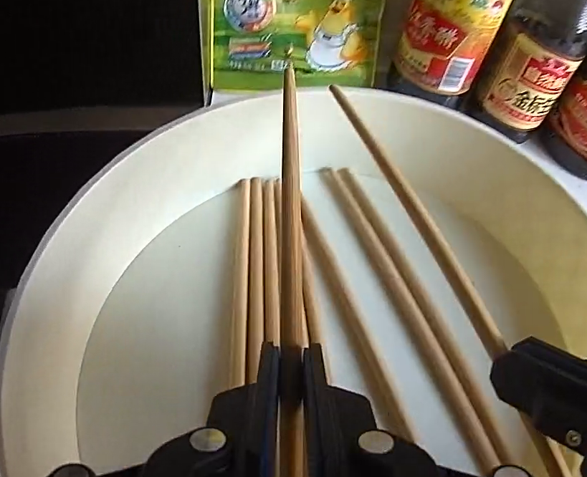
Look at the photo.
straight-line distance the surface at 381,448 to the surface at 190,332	0.14 m.
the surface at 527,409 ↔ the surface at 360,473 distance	0.07 m.
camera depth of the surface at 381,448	0.07 m.
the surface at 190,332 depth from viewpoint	0.20 m.
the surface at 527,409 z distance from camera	0.11 m.
